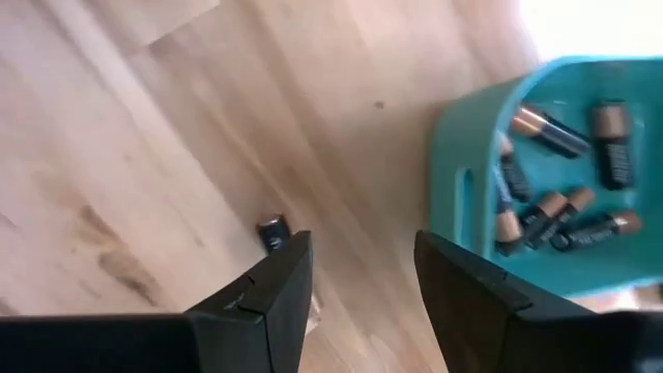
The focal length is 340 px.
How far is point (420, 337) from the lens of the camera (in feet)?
0.615

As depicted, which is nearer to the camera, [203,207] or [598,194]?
[203,207]

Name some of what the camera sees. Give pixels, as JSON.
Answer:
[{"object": "teal tray", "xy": [467, 145]}]

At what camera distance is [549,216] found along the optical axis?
7.11 inches

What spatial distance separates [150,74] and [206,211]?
5.9cm

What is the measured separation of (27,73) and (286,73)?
9.4 cm

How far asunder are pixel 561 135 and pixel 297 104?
0.439 ft

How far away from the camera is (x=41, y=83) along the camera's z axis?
123mm

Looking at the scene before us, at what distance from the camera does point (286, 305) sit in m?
0.068

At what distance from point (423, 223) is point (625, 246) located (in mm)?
120

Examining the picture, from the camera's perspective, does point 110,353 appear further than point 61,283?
No

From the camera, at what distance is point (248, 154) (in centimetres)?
14.6

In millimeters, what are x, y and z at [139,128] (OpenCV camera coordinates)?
(-80, -24, 134)

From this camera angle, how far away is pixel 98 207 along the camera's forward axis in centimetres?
13.5

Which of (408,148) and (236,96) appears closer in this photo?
(236,96)

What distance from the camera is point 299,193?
155 mm

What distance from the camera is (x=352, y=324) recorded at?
0.574 feet

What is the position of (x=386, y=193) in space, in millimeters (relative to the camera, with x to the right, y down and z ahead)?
(23, 3, 166)
